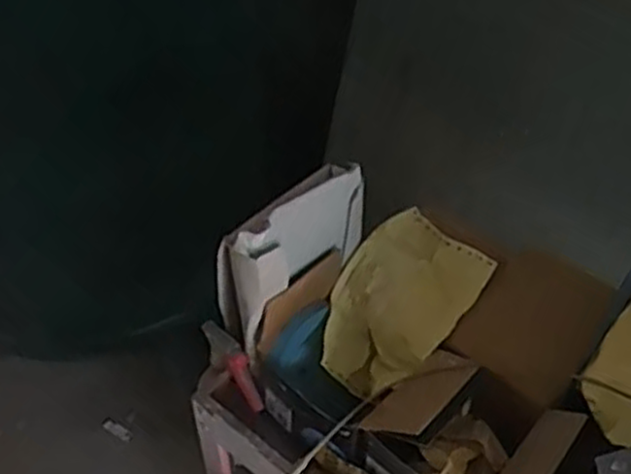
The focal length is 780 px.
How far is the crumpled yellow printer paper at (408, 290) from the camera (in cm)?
83.1
